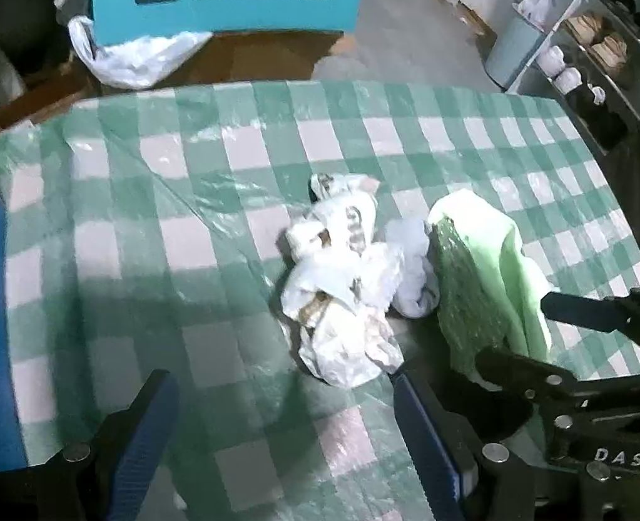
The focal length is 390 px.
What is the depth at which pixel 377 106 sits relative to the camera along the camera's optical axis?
0.315 metres

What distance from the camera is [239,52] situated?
0.451 meters

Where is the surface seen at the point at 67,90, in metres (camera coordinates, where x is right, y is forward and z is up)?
(-0.410, 0.490, 0.290)

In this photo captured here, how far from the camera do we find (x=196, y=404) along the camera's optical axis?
0.184m

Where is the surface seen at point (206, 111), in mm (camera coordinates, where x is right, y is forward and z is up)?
(-81, 257, 110)

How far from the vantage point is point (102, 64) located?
345mm

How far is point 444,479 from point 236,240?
0.193 metres

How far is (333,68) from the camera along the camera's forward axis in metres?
0.930

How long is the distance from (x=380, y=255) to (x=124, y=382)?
0.156m

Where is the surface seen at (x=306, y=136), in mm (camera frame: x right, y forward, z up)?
(-9, 284, 95)

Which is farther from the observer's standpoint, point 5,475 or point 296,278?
point 296,278

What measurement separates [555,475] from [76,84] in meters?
0.717

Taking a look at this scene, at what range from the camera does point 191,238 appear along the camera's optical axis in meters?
0.224

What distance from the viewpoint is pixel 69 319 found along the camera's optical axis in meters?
0.172

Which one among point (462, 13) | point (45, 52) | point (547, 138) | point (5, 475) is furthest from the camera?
point (462, 13)

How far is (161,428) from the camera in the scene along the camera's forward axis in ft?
0.299

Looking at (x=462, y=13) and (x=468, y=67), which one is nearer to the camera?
(x=468, y=67)

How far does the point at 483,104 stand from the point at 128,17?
40.3cm

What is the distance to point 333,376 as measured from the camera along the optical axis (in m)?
0.202

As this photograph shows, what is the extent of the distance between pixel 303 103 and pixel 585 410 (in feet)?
0.910

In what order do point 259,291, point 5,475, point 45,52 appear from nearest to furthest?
point 5,475, point 259,291, point 45,52

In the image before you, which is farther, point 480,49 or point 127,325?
point 480,49

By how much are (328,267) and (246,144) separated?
0.121 m
